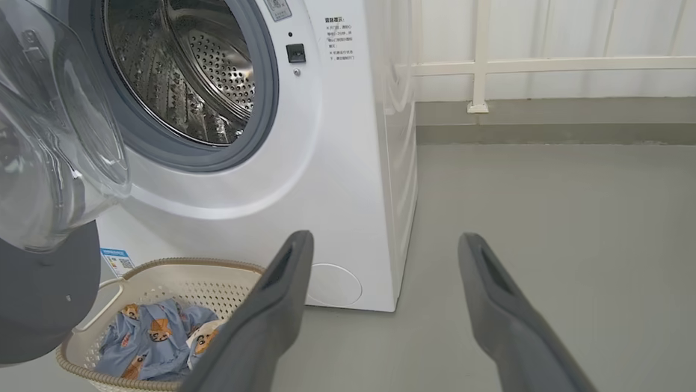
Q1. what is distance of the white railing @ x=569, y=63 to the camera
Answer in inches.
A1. ~42.8 inches.

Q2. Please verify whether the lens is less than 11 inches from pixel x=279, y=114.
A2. No.

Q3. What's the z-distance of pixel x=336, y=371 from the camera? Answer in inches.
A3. ~23.3 inches.

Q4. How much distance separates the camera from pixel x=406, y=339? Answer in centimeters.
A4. ~61.9 centimeters.

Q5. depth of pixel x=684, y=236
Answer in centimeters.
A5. ~71.5 centimeters.

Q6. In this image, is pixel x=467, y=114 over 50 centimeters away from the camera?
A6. Yes.

